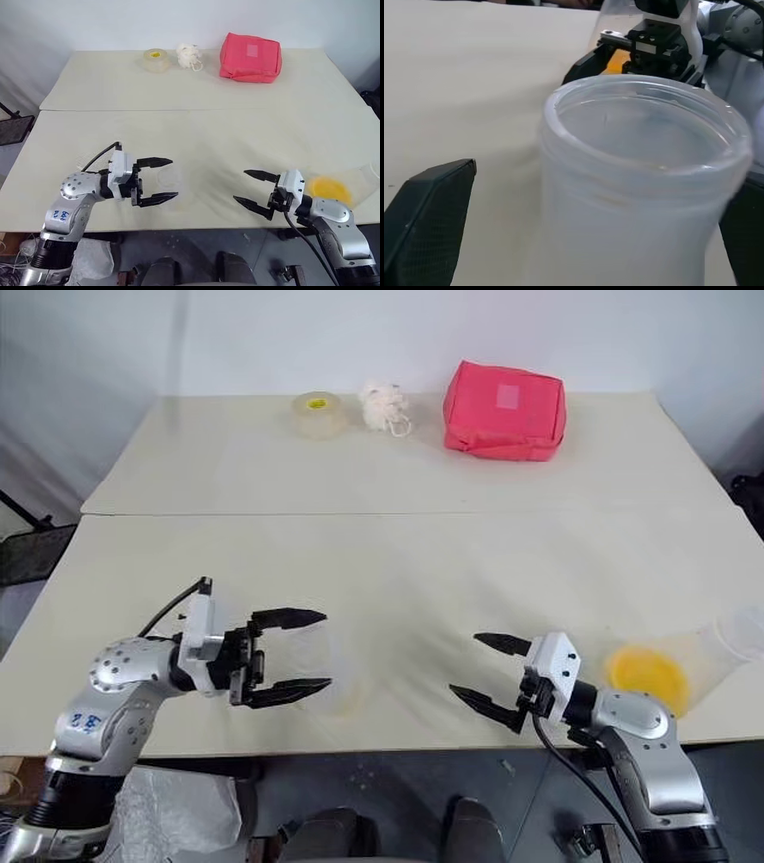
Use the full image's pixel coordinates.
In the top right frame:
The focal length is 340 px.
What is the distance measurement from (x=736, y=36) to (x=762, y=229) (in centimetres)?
31.7

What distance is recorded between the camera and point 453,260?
79 millimetres

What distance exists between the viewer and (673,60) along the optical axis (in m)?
0.282

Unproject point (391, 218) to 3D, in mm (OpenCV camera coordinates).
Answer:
(-35, 14, 63)

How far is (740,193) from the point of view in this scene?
0.269ft

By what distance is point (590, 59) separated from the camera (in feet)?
0.972

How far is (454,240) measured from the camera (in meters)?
0.079

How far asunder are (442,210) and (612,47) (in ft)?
0.853

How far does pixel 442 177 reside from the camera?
0.251 feet

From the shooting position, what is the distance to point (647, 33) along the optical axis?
283 mm

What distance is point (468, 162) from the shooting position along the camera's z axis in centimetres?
9.6

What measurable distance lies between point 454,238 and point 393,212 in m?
0.019

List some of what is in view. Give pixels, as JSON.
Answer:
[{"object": "small transparent plastic bottle", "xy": [636, 228]}]

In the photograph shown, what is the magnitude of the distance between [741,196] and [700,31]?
12.06 inches

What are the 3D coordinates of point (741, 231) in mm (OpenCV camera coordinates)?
(40, 21, 81)
